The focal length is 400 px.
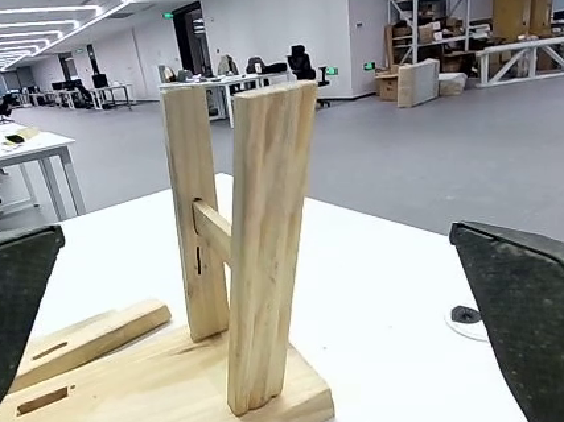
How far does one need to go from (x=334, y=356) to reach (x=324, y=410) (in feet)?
0.22

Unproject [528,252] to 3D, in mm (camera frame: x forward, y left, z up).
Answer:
(74, -43, -7)

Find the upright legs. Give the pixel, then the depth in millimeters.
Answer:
[268,240], 216 millimeters

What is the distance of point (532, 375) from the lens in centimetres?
7.3

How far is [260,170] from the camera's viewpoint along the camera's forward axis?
0.19 metres

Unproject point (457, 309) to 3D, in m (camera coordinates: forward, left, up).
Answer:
(0.399, -0.167, -0.094)

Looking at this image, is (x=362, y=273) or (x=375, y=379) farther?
(x=362, y=273)

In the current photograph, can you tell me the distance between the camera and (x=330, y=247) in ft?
1.80

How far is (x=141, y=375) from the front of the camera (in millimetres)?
317

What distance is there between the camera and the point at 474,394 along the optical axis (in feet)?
1.00

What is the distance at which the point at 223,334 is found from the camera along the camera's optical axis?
355 mm

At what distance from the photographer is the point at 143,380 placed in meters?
0.31

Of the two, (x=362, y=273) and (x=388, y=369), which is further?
(x=362, y=273)

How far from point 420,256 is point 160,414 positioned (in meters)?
0.35

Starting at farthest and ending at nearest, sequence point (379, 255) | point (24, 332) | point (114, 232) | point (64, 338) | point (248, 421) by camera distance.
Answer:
point (114, 232)
point (379, 255)
point (64, 338)
point (248, 421)
point (24, 332)

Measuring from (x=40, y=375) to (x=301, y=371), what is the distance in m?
0.23

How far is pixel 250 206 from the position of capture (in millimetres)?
200
